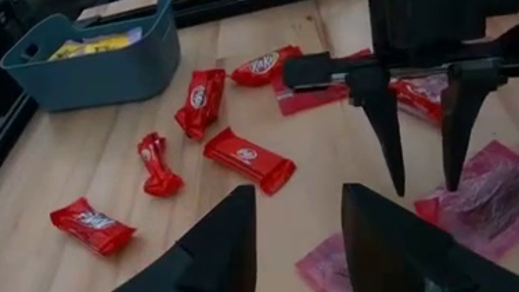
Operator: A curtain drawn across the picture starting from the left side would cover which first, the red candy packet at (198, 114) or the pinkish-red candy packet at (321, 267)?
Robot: the red candy packet
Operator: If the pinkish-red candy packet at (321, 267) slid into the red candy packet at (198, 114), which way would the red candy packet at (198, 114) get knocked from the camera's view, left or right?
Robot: left
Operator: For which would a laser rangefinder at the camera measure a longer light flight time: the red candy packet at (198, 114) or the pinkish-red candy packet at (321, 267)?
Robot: the red candy packet
